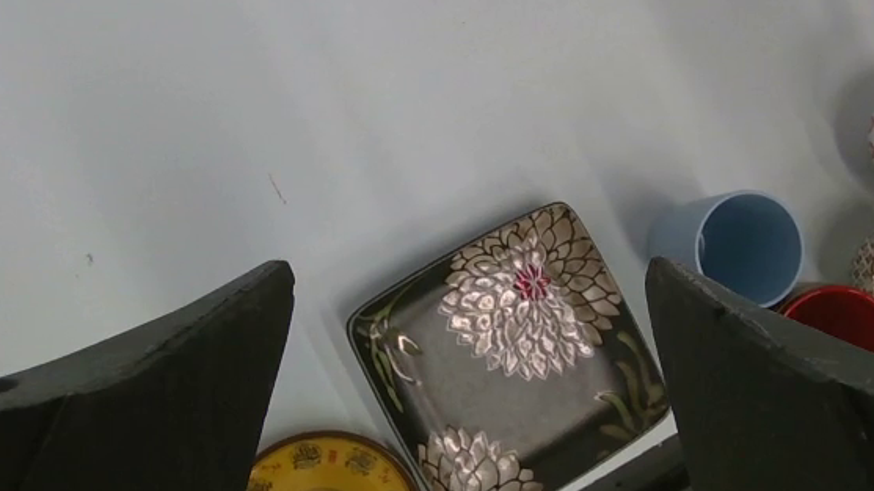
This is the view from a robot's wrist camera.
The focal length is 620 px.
To end up at the black square floral plate at column 509, row 366, should the light-blue cup be nudged left or right?
Answer: Left.
Down or up: in the picture, where is the black square floral plate at column 509, row 366 compared with the light-blue cup?
Answer: Down.
